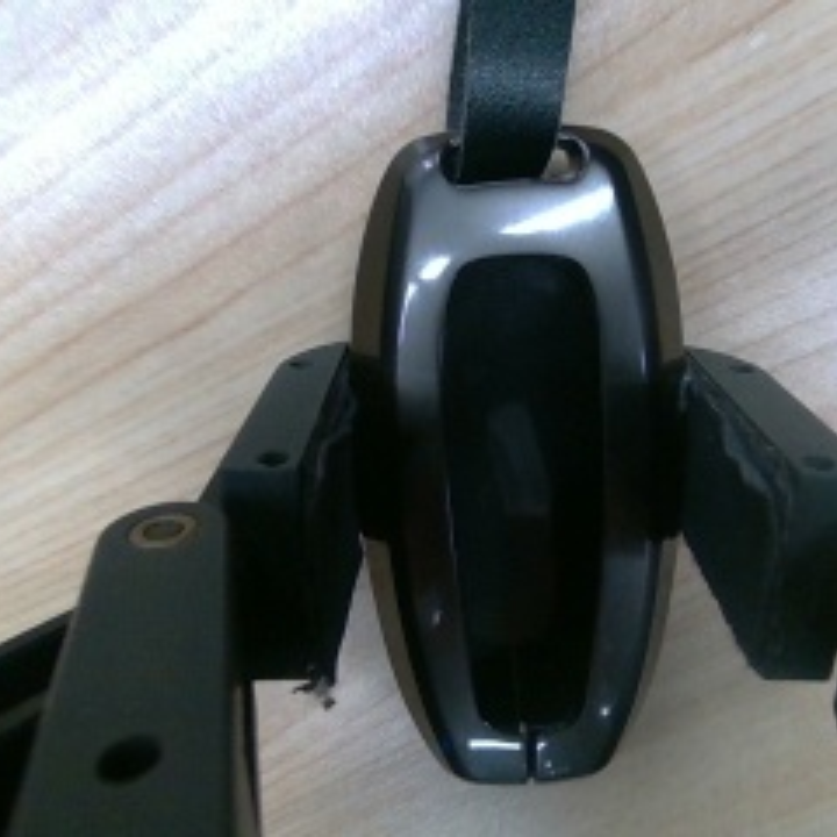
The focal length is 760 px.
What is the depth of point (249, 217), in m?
0.104
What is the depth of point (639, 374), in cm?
8.9
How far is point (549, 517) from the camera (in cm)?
9.4
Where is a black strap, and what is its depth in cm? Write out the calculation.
Position in the image: (510, 61)
Edges: (450, 84), (561, 97)
Apparent span = √((561 − 450)² + (97 − 84)²) = 112 px
Physical span ≈ 1.2 cm
Distance from the camera = focal length × physical span / apparent span = 760 × 1.2 / 112 = 8.1 cm
